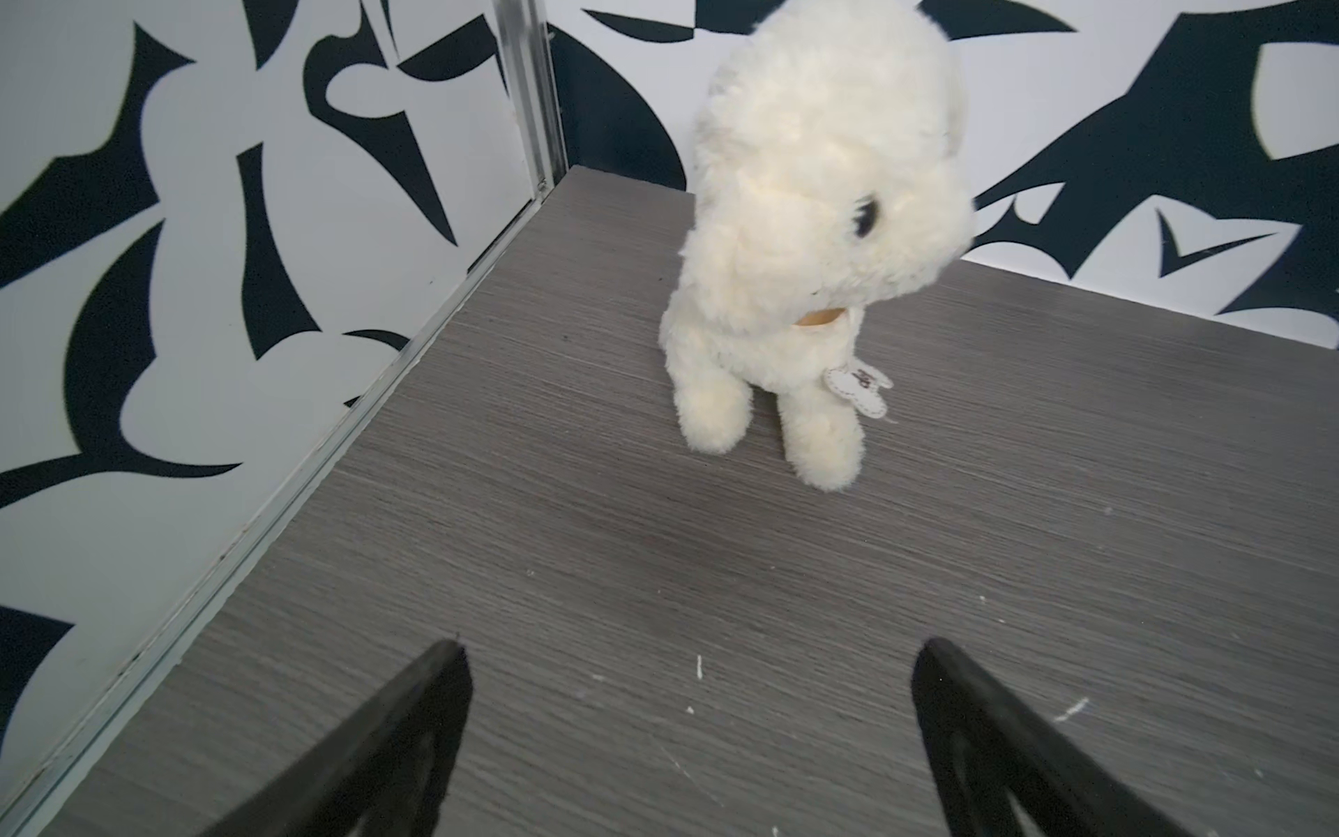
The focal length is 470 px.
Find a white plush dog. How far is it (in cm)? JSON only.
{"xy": [834, 199], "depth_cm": 15.7}
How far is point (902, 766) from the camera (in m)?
0.217
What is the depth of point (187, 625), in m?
0.275
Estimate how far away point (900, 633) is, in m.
0.250
